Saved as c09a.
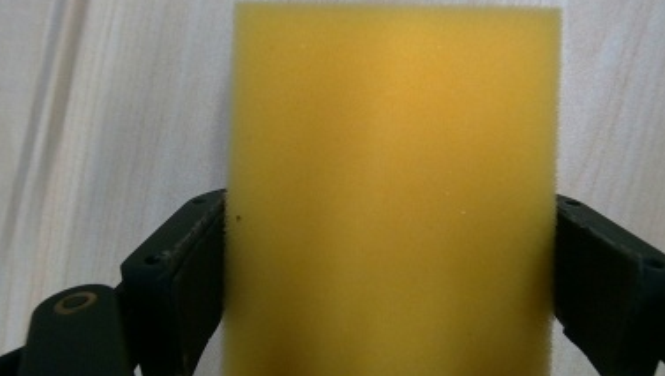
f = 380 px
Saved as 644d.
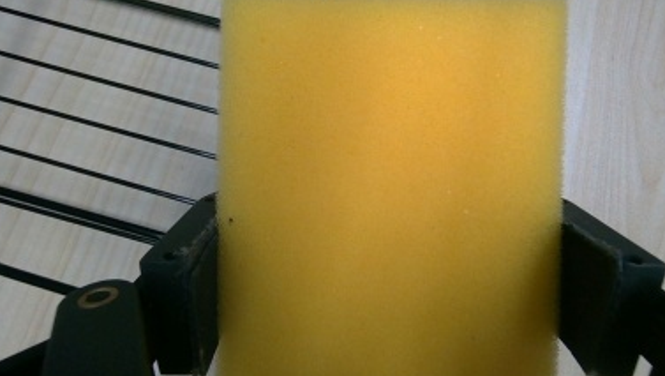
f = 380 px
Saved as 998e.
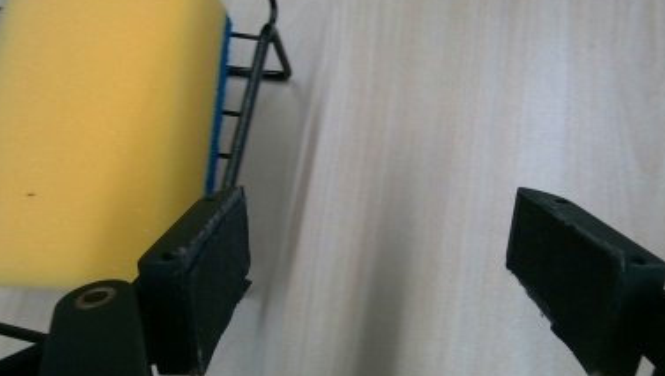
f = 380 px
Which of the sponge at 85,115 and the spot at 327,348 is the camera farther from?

In this photo, of the sponge at 85,115 and the spot at 327,348, the more distant one is the spot at 327,348.

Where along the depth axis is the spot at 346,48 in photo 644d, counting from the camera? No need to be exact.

The spot at 346,48 in photo 644d has a depth from the camera of 7 cm.

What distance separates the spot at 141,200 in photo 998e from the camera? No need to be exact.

The spot at 141,200 in photo 998e appears at a camera distance of 12 cm.

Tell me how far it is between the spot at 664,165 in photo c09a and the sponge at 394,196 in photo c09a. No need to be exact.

Measured in 3D, the distance from the spot at 664,165 in photo c09a to the sponge at 394,196 in photo c09a is 9 cm.

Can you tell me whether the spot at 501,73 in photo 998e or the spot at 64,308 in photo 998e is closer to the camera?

Of the spot at 501,73 in photo 998e and the spot at 64,308 in photo 998e, the shallower in depth is the spot at 64,308 in photo 998e.

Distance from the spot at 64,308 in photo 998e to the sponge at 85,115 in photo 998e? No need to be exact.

The actual distance between the sponge at 85,115 in photo 998e and the spot at 64,308 in photo 998e is close to 8 cm.

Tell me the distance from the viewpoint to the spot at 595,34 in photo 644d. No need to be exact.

The depth at the spot at 595,34 in photo 644d is 19 cm.

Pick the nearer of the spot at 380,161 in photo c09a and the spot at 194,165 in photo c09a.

Between the spot at 380,161 in photo c09a and the spot at 194,165 in photo c09a, the one closer to the camera is the spot at 380,161 in photo c09a.

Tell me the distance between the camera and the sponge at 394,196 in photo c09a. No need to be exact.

Along the camera's viewing axis, the sponge at 394,196 in photo c09a is 7 cm out.

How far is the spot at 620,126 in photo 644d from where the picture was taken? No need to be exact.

The z-distance from the camera to the spot at 620,126 in photo 644d is 18 cm.

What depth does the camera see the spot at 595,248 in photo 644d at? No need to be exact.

From where the picture was taken, the spot at 595,248 in photo 644d is about 7 cm away.

